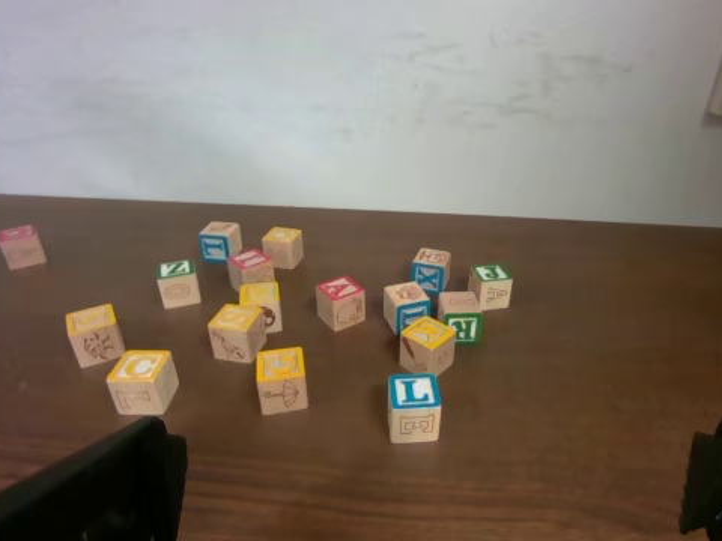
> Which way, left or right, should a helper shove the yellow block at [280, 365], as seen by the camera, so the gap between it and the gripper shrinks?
right
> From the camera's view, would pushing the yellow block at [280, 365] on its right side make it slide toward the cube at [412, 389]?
no
